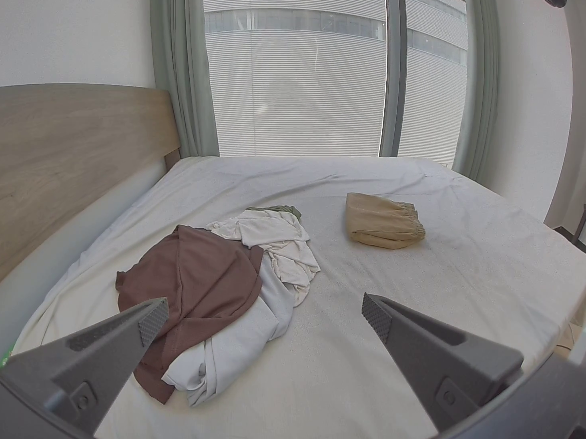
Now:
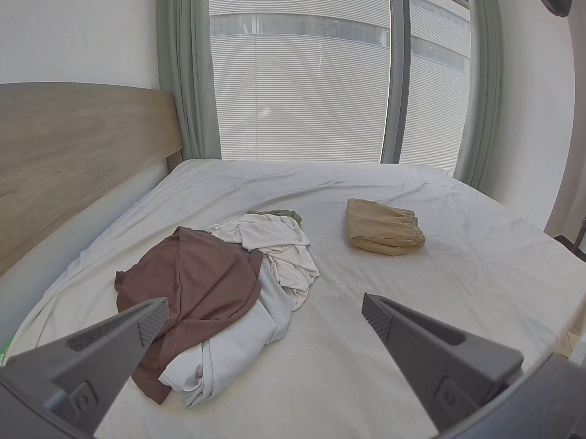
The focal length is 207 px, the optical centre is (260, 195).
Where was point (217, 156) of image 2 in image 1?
[215, 154]
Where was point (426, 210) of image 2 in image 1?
[425, 202]
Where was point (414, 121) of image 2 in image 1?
[411, 114]
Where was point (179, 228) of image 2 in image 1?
[178, 227]
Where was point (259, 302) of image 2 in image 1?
[260, 298]
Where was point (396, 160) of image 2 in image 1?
[394, 153]
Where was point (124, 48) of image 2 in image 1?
[118, 48]
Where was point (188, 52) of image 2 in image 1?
[183, 49]
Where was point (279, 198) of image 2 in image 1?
[278, 193]
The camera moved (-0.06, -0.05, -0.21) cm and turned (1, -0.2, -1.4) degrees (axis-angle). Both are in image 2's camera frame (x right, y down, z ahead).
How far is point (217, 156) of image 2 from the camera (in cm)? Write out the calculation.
In image 1: (215, 154)
Lens distortion: small
With the camera's turn undone = (215, 154) rotated by (-1, 0.2, 1.4) degrees = (217, 157)
Disparity in y = 157 - 156 = 1 px, too small to triangulate
Estimated depth ≈ 144.7 cm
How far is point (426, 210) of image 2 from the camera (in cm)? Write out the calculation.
In image 1: (425, 202)
Lens distortion: too large to triangulate
Estimated depth ≈ 72.7 cm
